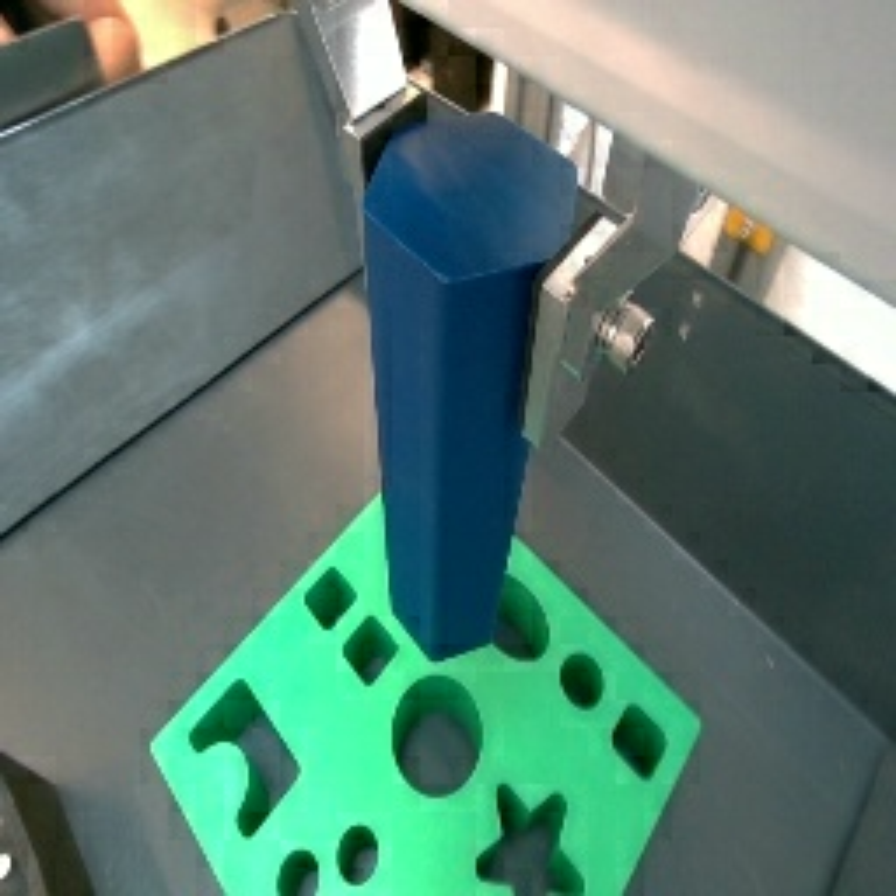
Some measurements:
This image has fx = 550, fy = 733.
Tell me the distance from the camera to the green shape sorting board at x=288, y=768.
344 mm

